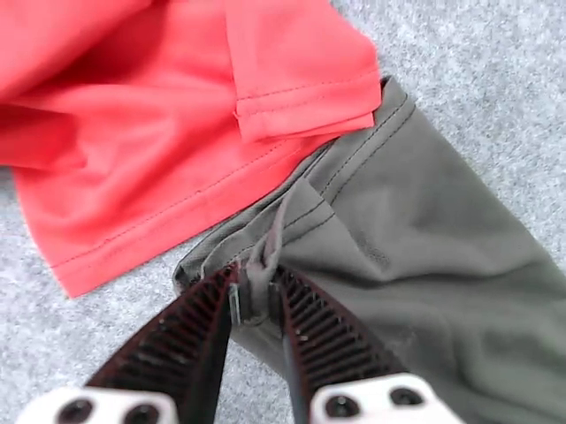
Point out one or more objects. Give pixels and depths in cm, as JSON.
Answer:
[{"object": "red shirt", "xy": [133, 106], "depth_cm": 15.2}]

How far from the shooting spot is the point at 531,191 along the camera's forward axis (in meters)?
0.21

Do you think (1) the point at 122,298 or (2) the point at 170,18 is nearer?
(2) the point at 170,18

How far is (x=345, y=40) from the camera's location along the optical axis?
6.01 inches

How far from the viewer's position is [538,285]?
0.20 meters

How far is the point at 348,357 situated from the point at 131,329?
14.5 cm

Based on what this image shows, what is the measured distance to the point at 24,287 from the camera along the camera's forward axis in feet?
0.63

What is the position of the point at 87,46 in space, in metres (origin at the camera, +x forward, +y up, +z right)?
(0.139, 0.055, -0.064)

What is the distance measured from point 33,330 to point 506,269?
0.752ft

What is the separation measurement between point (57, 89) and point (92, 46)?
0.02m

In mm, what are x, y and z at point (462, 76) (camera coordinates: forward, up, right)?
(194, 63, 91)

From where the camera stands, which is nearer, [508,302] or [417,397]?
[417,397]

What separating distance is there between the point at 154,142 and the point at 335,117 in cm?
7.3

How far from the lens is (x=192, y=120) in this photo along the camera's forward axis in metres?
0.16

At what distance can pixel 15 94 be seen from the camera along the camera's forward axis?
0.14 metres

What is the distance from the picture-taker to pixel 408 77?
0.628 ft

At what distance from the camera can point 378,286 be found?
0.19m

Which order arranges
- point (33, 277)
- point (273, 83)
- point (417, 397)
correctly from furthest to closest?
point (33, 277) → point (273, 83) → point (417, 397)
